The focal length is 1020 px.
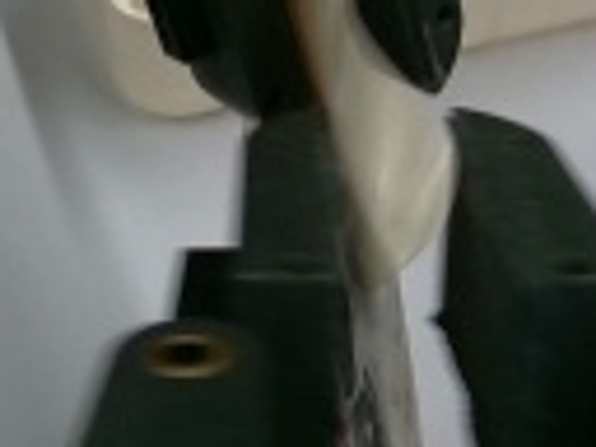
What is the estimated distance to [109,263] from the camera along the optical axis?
29.1 centimetres

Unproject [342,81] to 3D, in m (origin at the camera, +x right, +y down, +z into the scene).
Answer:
(0.006, -0.019, 0.136)

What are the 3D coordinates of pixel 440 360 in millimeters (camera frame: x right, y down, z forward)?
(38, 36, 276)

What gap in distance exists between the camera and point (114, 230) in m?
0.299

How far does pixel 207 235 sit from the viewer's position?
300 mm

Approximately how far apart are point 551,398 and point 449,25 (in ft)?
0.256

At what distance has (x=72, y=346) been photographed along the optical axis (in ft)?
0.891

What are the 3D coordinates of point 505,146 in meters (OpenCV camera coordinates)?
(0.021, -0.008, 0.102)

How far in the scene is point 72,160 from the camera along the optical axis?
0.316 meters

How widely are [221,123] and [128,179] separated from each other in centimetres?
3.8

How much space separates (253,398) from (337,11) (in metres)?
0.083

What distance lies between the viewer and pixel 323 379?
0.259 ft

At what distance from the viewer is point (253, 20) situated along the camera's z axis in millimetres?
133

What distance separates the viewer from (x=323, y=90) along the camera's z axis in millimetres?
137

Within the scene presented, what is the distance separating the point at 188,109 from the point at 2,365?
103mm

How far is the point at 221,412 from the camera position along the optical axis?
66 millimetres
